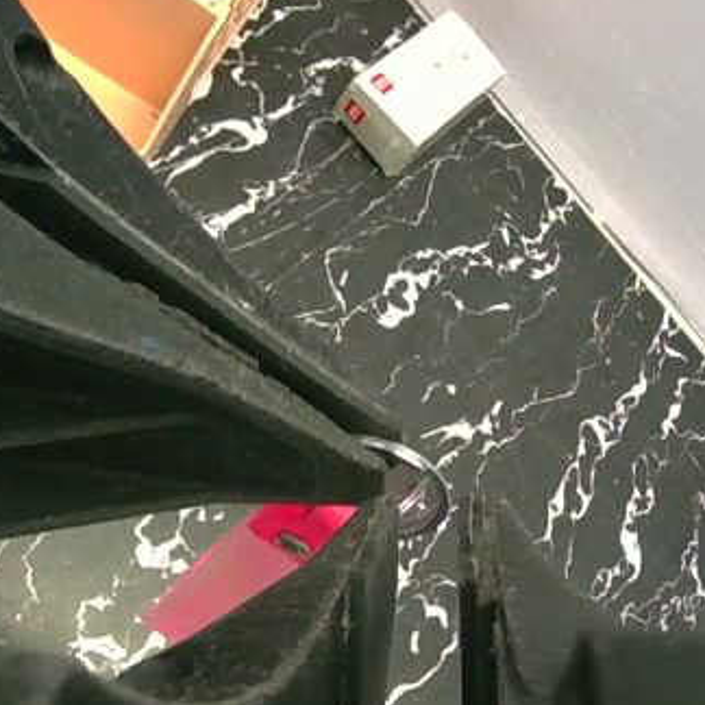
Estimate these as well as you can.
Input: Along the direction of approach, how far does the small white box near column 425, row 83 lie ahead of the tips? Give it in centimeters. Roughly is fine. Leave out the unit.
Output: 41
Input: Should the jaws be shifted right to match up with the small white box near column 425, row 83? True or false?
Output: false
